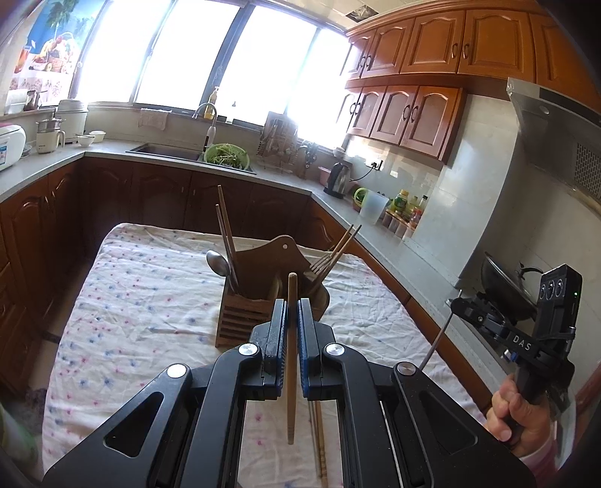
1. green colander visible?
Yep
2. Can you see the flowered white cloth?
Yep
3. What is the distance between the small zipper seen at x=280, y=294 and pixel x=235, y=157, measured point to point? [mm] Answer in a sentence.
This image doesn't seem to have a small zipper in it.
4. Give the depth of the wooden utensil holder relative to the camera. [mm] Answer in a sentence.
It's roughly 311 millimetres from the lens.
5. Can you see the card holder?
Nope
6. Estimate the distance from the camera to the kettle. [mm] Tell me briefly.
Estimated at 1470 millimetres.
